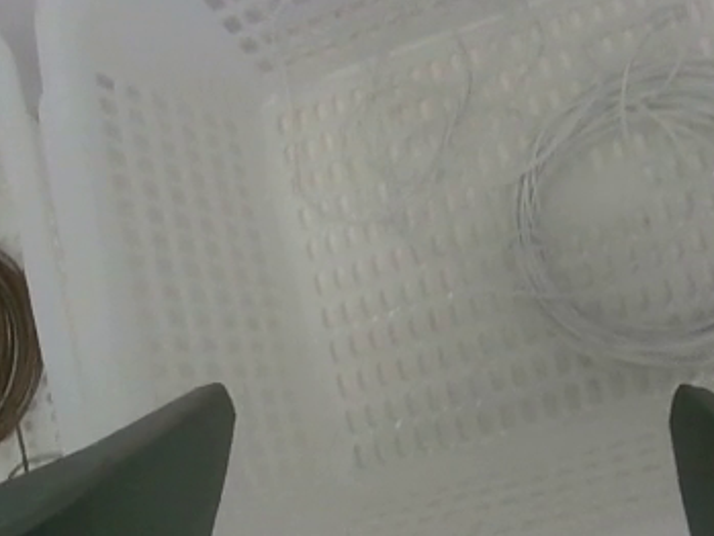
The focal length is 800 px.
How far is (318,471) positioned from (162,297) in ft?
0.329

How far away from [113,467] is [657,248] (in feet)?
0.881

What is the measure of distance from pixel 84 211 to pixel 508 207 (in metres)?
0.169

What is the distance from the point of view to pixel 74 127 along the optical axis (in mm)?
307

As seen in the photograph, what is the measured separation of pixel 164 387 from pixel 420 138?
0.160 m

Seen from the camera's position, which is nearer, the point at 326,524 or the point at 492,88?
the point at 326,524

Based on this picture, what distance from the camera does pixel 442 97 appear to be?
367mm

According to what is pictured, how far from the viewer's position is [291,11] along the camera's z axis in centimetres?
35.9

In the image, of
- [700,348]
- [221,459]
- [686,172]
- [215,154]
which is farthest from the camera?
[215,154]

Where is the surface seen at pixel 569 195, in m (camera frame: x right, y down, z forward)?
(0.092, -0.031, 0.338)

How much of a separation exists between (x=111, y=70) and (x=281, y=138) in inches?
3.50

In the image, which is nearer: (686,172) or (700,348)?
(700,348)

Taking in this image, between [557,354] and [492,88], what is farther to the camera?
[492,88]

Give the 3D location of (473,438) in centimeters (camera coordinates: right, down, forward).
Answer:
(5.0, 7.2, 33.1)

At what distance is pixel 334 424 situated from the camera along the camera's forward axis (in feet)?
1.156

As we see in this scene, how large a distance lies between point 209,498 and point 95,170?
0.630ft

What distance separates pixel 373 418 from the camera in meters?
0.349

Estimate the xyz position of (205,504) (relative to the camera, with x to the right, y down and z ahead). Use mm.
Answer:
(-26, 41, 138)

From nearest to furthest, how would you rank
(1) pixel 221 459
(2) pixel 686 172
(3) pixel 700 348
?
(1) pixel 221 459, (3) pixel 700 348, (2) pixel 686 172

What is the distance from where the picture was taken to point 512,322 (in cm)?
33.5

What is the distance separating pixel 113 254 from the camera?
0.296 metres

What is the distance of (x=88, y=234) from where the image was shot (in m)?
0.294

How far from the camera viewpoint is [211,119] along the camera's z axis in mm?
365
